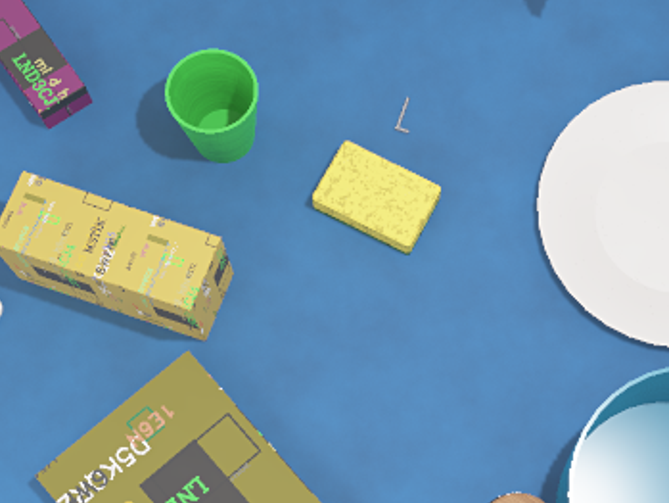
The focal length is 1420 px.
the box located at column 10, row 31 distance to camera (feet) = 4.2
the point at column 612, row 300 z-depth (feet) = 3.9
the sponge located at column 376, row 198 camera range (feet) = 4.0
line length the cup located at column 215, row 102 to the sponge located at column 376, row 198 (feet) = 0.6
